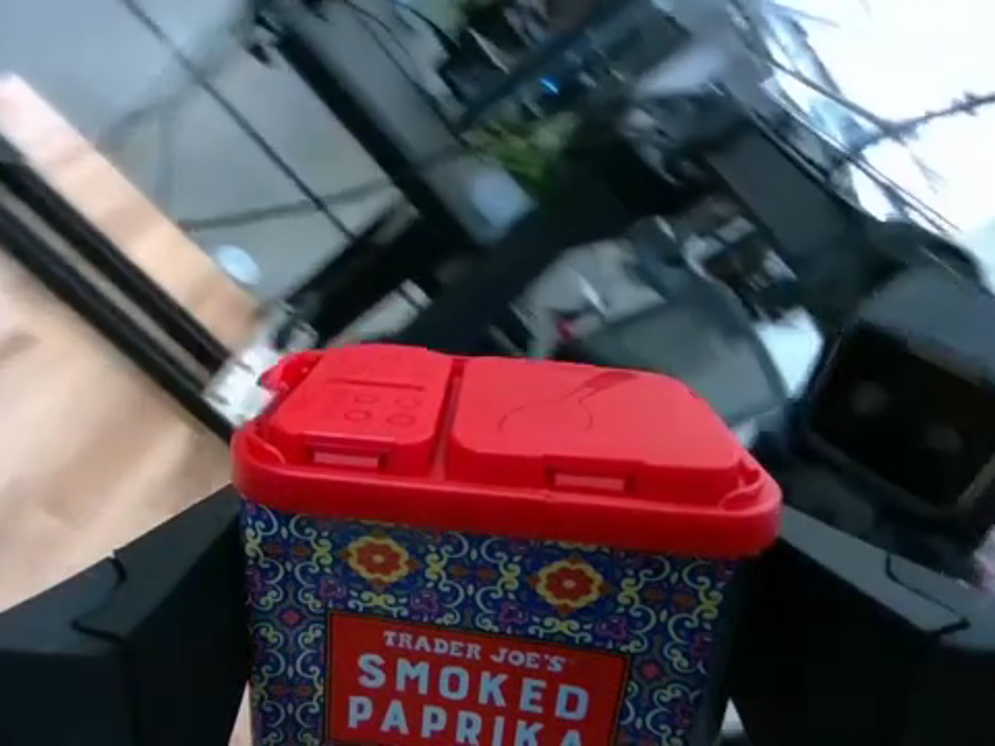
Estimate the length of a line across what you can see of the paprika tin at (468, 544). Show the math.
Physical size ≈ 5.9 cm
Edge pixels: (245, 544), (770, 544)
Apparent size = 770 − 245 = 525 px
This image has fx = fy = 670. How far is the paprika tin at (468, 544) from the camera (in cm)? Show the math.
Distance from the camera = focal length × physical size ÷ apparent size = 670 × 5.9 ÷ 525 = 7.5 cm
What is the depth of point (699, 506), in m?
0.07
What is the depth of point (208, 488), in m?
0.56
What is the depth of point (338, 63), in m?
0.90
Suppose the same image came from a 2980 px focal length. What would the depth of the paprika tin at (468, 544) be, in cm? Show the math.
Distance from the camera = focal length × physical size ÷ apparent size = 2980 × 5.9 ÷ 525 = 33.5 cm
